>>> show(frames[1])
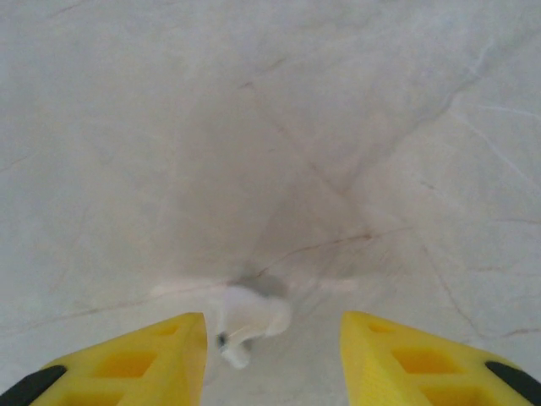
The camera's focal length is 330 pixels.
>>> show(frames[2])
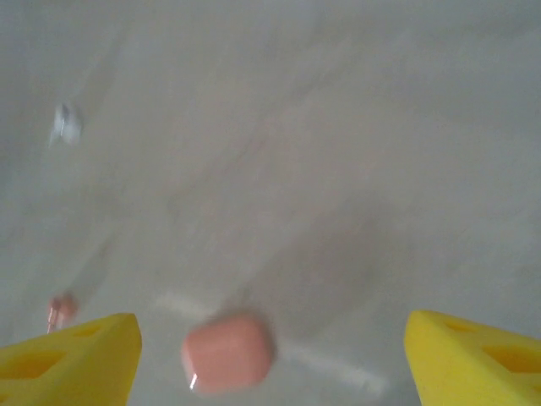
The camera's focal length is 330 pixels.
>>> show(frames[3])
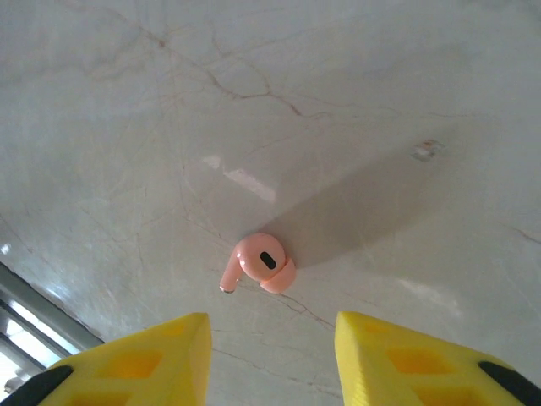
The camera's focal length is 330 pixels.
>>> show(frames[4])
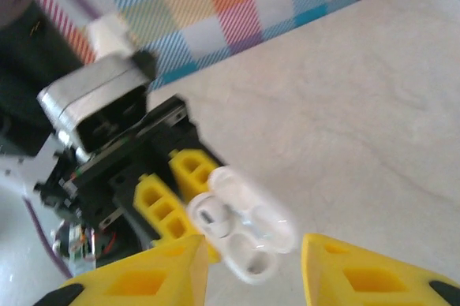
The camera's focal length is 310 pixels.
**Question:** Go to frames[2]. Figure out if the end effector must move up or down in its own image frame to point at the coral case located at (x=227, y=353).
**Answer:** The answer is down.

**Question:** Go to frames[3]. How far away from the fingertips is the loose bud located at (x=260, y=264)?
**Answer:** roughly 0.9 inches

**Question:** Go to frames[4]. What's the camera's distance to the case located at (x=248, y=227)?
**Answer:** I'd estimate 6.7 inches.

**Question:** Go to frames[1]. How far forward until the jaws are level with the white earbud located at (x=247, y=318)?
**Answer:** The white earbud located at (x=247, y=318): 0.5 inches.

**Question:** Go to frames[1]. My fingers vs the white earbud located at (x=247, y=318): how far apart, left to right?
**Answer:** Roughly 0.3 inches to the left.

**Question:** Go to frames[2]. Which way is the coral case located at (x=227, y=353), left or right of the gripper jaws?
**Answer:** Easy: left.

